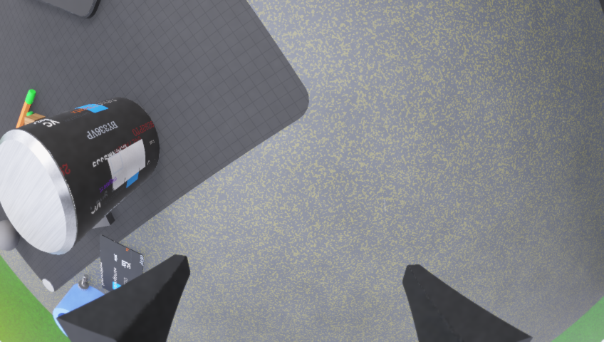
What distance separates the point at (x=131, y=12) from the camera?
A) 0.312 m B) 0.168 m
B
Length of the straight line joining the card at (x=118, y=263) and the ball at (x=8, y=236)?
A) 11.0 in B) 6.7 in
B
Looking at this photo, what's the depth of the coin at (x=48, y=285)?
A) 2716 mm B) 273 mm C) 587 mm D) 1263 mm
B
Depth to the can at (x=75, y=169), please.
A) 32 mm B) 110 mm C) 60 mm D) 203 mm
B
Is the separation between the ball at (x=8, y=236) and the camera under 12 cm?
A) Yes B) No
B
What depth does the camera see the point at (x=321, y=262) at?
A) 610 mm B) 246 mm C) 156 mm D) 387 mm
B
